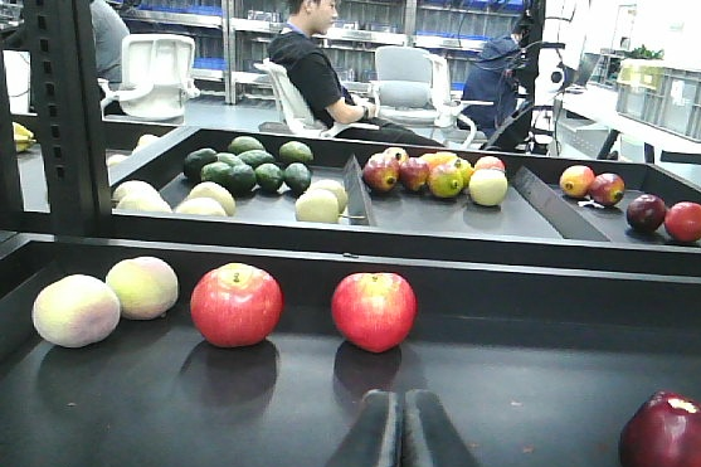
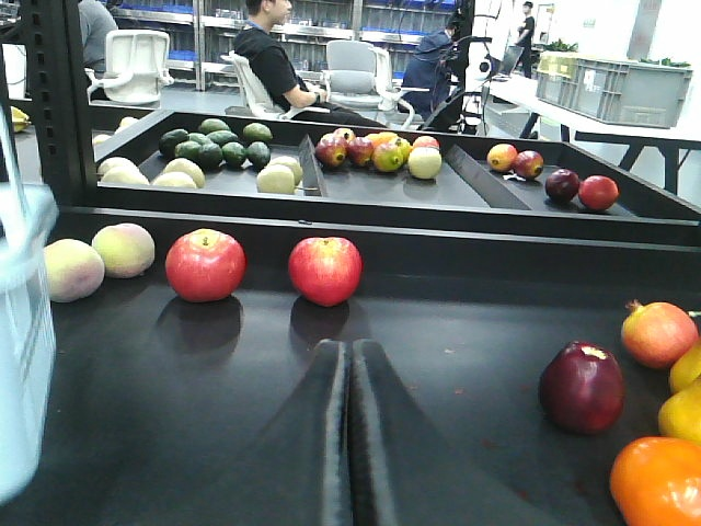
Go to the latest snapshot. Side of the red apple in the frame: left.
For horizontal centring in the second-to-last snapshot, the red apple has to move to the right.
